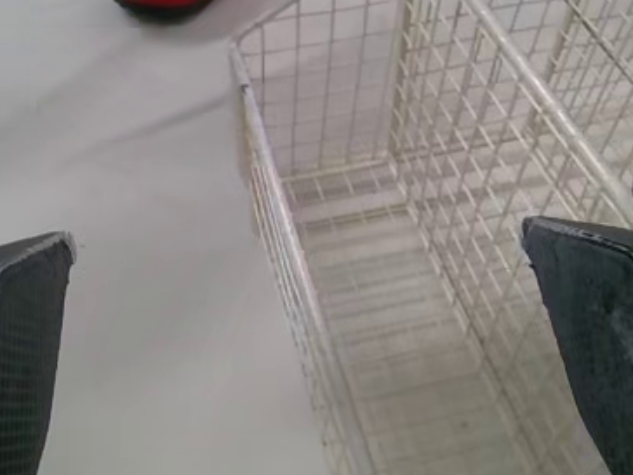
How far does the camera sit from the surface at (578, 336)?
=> 9.0 centimeters
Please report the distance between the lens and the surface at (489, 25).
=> 20.1 centimeters
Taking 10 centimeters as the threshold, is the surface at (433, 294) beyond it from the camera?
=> yes
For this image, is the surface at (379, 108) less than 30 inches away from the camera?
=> yes
